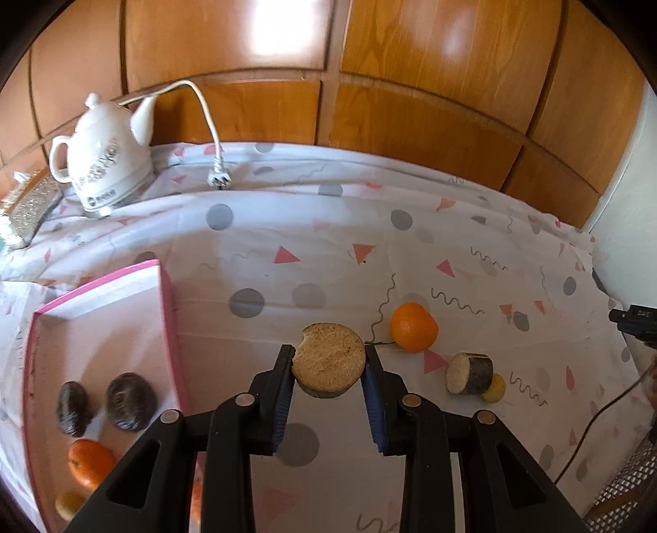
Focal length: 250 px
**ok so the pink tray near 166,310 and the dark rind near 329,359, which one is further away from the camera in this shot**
the pink tray

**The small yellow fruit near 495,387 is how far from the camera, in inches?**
6 in

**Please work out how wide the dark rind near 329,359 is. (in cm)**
3 cm

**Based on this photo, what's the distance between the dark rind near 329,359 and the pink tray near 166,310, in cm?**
14 cm

